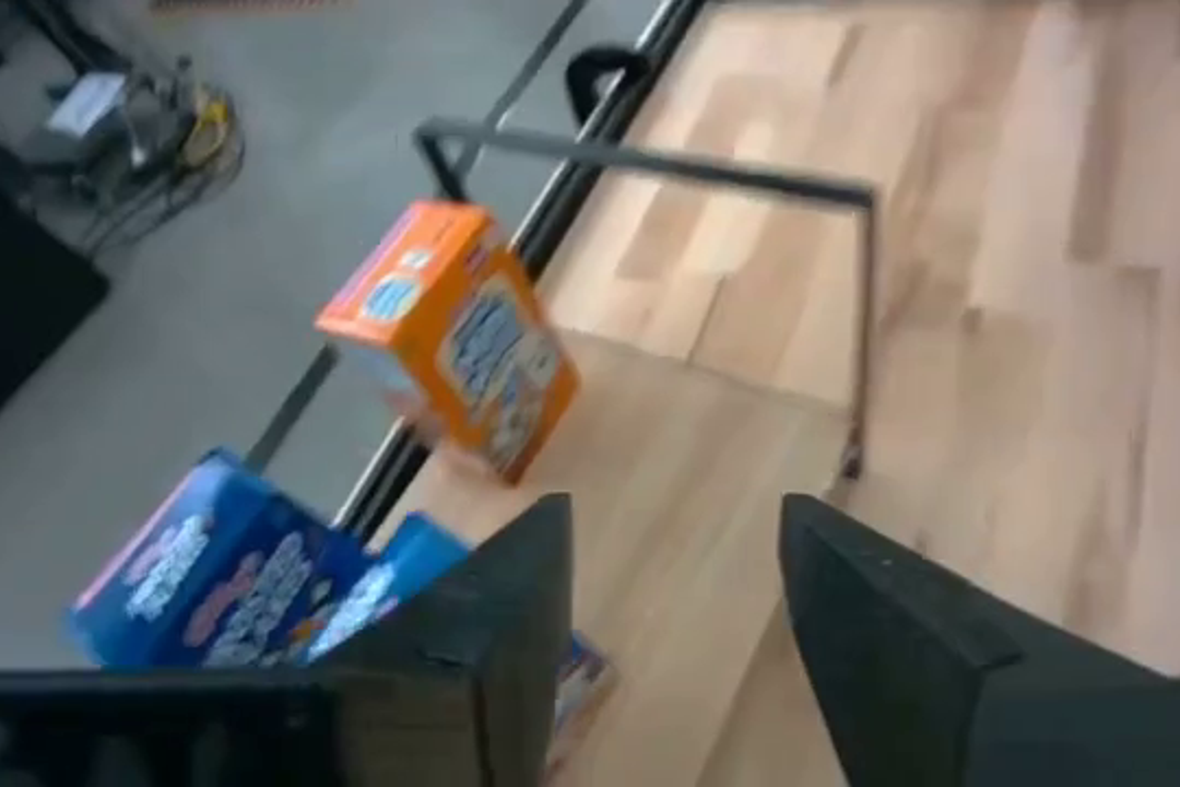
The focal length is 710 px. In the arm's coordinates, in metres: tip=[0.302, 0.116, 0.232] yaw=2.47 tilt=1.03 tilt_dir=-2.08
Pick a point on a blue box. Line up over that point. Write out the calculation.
Blue box: at (217, 593)
Where the gripper would land: (789, 786)
Offset right in the image ≈ -0.165 m
Offset up in the image ≈ 0.037 m
Image right, in the arm's axes = (cos(yaw), sin(yaw)) = (cos(2.47), sin(2.47)) = (-0.783, 0.622)
Image up, in the arm's axes = (-sin(yaw), cos(yaw)) = (-0.622, -0.783)
Move = offset right × image right + offset up × image up = -0.165 × (-0.783, 0.622) + 0.037 × (-0.622, -0.783) = (0.106, -0.132) m
Target = tip + move = (0.302, 0.116) + (0.106, -0.132) = (0.408, -0.016) m
Distance to move = √(0.106² + (-0.132)²) = 0.169 m
Lined up before moving (within 0.02 m)? 0.169 ≥ 0.02, so no
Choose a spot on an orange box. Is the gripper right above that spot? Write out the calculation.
Orange box: at (435, 309)
Where the gripper would land: (789, 786)
Offset right in the image ≈ -0.102 m
Offset up in the image ≈ 0.143 m
Image right, in the arm's axes = (cos(yaw), sin(yaw)) = (cos(2.47), sin(2.47)) = (-0.783, 0.622)
Image up, in the arm's axes = (-sin(yaw), cos(yaw)) = (-0.622, -0.783)
Move = offset right × image right + offset up × image up = -0.102 × (-0.783, 0.622) + 0.143 × (-0.622, -0.783) = (-0.009, -0.175) m
Target = tip + move = (0.302, 0.116) + (-0.009, -0.175) = (0.293, -0.059) m
Distance to move = √((-0.009)² + (-0.175)²) = 0.175 m
Lined up (within 0.02 m)? 0.175 ≥ 0.02, so no
